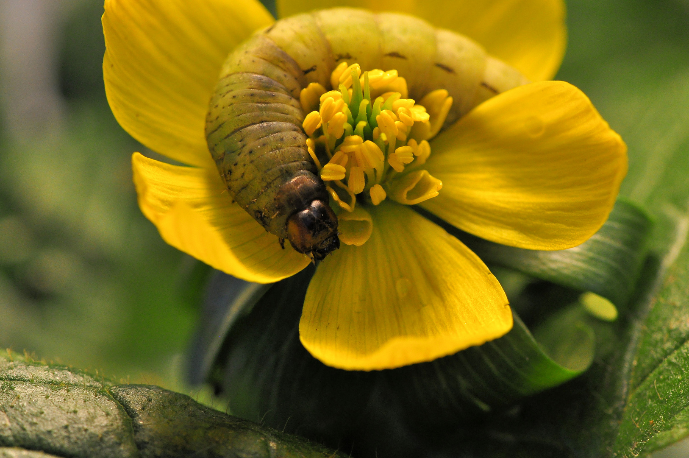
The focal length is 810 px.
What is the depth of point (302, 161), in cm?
4.1
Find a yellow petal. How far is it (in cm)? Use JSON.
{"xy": [400, 298], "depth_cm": 4.1}
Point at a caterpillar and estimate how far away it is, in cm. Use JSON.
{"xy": [279, 115], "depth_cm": 4.1}
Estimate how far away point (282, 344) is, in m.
0.044
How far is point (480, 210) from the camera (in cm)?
4.4
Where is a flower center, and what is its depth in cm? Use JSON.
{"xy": [372, 138], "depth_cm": 4.4}
